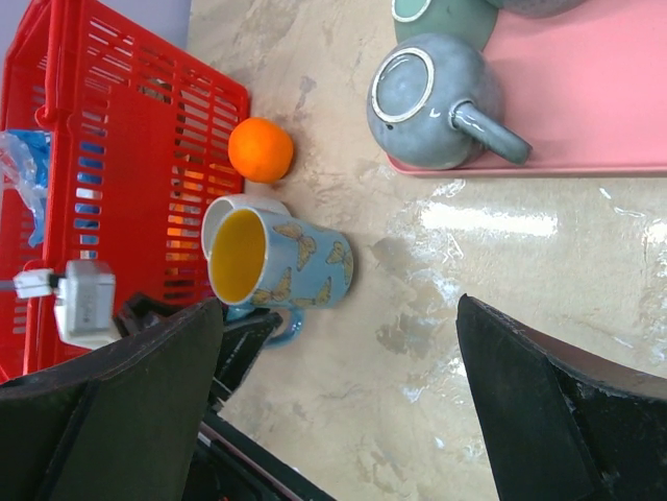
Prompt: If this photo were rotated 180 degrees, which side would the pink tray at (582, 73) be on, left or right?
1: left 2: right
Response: 1

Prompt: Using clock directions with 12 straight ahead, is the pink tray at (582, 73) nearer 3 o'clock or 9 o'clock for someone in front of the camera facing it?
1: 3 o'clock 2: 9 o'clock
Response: 2

